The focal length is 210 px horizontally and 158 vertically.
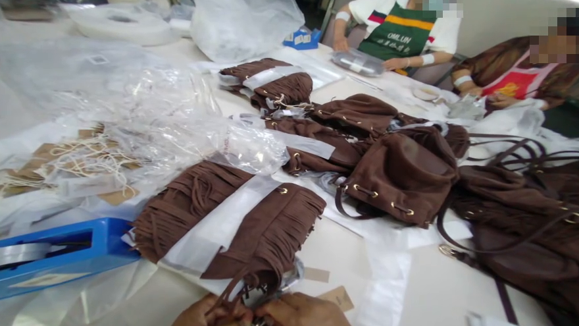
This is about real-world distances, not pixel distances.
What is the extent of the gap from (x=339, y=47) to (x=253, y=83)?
858 millimetres

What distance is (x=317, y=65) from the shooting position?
0.976 m

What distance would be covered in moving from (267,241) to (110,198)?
0.857 feet

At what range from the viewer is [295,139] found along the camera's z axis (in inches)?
18.97

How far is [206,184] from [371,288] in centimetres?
36.9

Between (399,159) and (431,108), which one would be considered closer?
(399,159)

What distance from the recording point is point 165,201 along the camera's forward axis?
0.925 feet

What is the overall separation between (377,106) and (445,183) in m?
0.333

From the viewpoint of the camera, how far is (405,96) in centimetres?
93.9

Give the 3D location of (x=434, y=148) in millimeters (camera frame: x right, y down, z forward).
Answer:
(367, -46, 512)

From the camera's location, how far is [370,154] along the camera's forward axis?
43.6 cm

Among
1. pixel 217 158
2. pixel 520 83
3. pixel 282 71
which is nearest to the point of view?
pixel 217 158

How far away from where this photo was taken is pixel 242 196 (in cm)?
30.5

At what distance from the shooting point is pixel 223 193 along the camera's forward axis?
1.056 feet

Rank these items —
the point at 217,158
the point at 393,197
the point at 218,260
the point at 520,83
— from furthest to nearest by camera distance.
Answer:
the point at 520,83 > the point at 393,197 > the point at 217,158 > the point at 218,260

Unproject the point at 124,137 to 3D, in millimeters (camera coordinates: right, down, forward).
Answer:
(-254, -51, 324)

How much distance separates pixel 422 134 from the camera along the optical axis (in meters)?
0.543

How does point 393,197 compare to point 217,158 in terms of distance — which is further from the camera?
point 393,197

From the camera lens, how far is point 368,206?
17.91 inches

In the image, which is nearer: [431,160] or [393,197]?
[393,197]

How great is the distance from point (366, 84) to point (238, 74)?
2.070 ft

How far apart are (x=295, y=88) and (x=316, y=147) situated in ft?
1.021

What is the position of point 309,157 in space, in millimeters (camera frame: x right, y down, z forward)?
(45, -14, 449)
